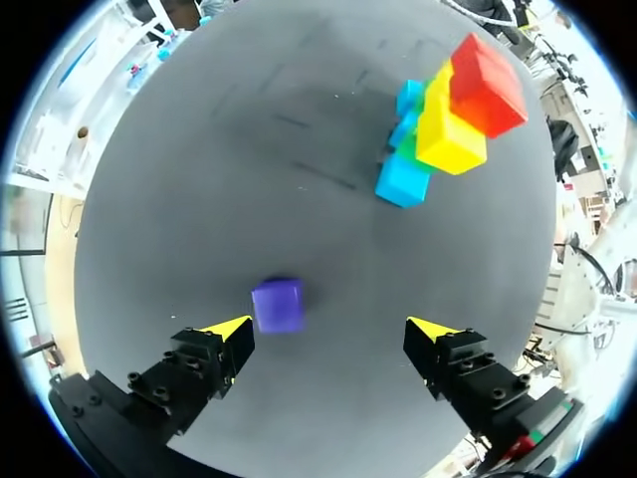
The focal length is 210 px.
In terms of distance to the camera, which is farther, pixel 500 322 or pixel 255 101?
pixel 500 322

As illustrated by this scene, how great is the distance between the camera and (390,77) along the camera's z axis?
168mm

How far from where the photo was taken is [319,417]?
158 mm

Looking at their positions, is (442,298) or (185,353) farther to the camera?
(442,298)

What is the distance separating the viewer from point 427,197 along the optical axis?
0.17 m

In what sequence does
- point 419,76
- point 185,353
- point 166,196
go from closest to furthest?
point 185,353
point 166,196
point 419,76

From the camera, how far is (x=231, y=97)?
15.4 cm

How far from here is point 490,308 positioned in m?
0.17

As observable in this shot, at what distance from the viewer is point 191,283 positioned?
0.15m

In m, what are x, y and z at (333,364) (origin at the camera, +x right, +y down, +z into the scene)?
(0.005, 0.105, 0.160)

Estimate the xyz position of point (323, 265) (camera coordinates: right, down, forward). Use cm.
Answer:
(-0.3, 1.7, 16.0)

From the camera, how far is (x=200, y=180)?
0.15 meters

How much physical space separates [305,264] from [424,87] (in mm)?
177

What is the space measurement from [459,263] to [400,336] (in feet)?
0.29

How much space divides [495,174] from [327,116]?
199 millimetres

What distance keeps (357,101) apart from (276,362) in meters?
0.25

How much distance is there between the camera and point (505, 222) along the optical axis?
17.8 centimetres

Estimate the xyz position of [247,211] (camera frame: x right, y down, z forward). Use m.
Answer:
(-0.063, -0.025, 0.155)

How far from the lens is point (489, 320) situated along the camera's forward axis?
17.5cm

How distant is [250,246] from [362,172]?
0.353 feet

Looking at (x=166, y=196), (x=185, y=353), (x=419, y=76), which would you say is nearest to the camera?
(x=185, y=353)

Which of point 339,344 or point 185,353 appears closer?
point 185,353

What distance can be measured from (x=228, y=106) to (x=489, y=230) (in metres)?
0.29
